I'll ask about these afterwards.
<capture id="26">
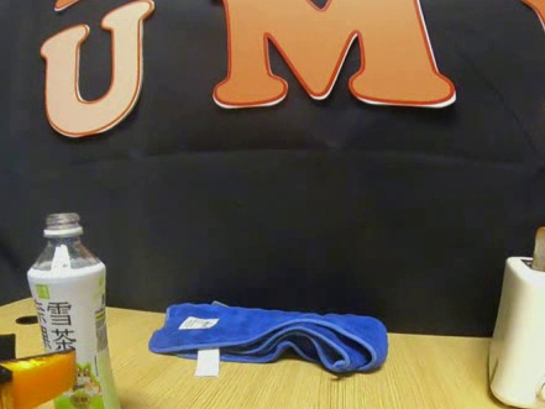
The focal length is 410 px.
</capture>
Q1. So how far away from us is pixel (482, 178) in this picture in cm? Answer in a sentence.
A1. Its depth is about 51.8 centimeters.

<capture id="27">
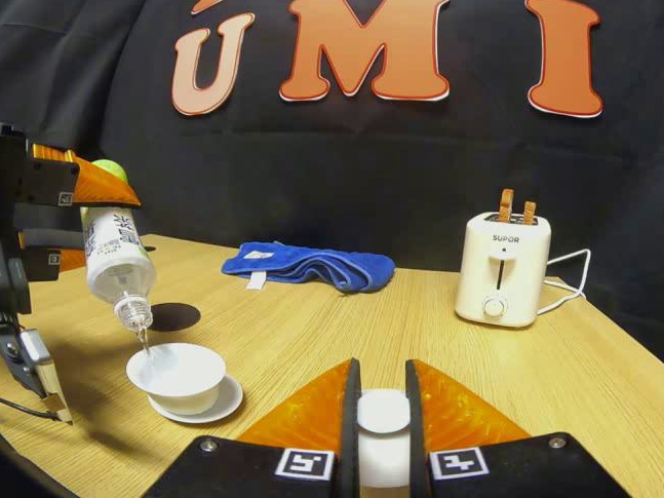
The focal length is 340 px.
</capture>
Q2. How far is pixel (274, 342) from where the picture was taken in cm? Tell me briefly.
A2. Estimated at 40.0 centimeters.

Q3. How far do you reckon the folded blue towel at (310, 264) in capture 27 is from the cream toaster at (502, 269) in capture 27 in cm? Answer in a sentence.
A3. I'd say 36.1 centimeters.

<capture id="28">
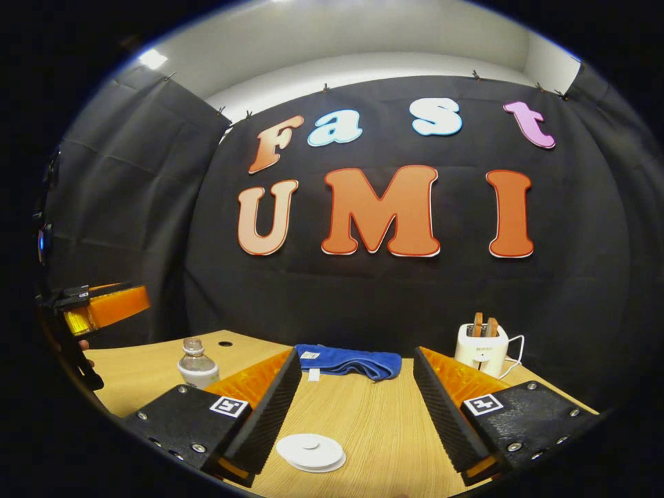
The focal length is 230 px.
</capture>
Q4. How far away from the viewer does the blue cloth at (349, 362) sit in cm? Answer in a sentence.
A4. I'd estimate 53.9 centimeters.

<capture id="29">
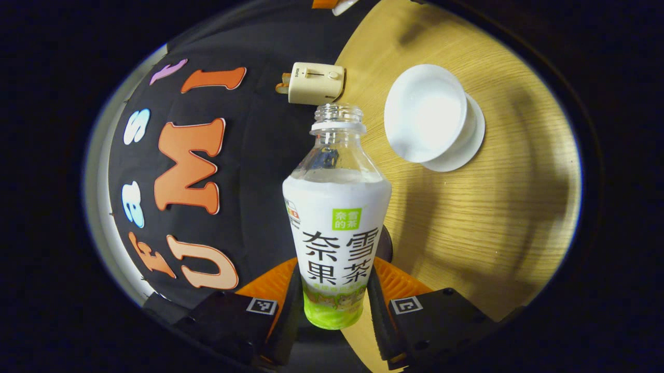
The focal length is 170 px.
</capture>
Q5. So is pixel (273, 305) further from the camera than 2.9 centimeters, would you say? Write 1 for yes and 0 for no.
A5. 1

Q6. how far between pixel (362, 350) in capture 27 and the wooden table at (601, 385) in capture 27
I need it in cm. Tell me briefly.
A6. About 28.1 centimeters apart.

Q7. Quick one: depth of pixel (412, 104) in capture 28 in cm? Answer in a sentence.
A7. It's about 65.8 centimeters away.

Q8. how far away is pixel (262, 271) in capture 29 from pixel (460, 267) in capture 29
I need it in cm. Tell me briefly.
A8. Just about 58.7 centimeters.

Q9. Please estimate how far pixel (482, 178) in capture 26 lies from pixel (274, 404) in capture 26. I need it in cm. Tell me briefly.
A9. Estimated: 44.2 centimeters.

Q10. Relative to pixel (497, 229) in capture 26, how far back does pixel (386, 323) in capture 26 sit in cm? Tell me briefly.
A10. Around 7.8 centimeters deeper.

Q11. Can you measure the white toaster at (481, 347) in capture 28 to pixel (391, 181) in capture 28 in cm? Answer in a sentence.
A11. That's roughly 56.5 centimeters.

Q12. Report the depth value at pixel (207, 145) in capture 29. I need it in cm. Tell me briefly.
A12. 41.0 centimeters from the camera.

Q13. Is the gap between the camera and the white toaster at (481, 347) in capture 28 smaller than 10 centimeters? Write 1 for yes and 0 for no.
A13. 0

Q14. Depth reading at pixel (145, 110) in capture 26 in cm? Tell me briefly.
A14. Roughly 67.2 centimeters from the viewpoint.

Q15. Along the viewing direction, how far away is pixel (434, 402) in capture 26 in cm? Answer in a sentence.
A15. It's 36.1 centimeters away.

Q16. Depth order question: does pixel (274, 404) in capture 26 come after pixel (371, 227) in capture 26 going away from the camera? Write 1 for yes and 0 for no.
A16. 0

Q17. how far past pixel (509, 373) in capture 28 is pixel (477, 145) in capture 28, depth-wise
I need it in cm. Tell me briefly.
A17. 17.4 centimeters more distance.

